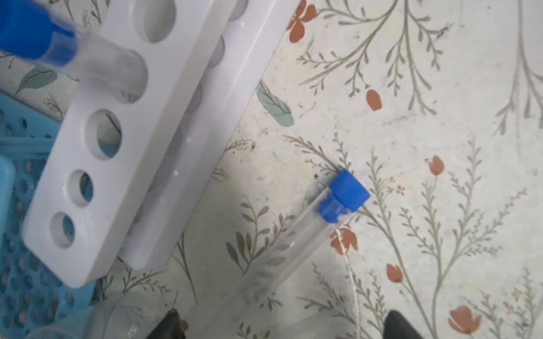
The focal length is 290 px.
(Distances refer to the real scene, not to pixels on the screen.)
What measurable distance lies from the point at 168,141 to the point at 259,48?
0.06 m

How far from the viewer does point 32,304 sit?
0.18m

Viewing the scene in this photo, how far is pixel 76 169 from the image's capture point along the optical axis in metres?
0.11

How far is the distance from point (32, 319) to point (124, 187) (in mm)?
139

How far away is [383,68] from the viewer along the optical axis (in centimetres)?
12.4

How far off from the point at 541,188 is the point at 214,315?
15.6 cm

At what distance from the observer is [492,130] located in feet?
0.37

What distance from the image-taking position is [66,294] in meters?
0.17

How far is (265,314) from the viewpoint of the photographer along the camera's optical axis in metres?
0.15

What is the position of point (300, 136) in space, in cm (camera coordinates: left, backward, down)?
(-1.4, -13.6, -1.4)

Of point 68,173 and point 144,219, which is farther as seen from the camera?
point 144,219

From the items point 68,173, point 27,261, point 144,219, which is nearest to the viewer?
point 68,173

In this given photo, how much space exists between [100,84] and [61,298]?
127mm

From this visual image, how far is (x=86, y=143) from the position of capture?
11.2cm

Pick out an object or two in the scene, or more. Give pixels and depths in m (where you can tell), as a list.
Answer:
- small white one-row rack (153, 82): 0.100 m
- long clear blue-capped tube (283, 245)

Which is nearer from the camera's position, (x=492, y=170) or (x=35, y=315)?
(x=492, y=170)

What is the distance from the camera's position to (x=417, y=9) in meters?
0.12

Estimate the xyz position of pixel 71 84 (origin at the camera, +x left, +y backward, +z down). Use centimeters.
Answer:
(11.6, -17.3, -4.7)
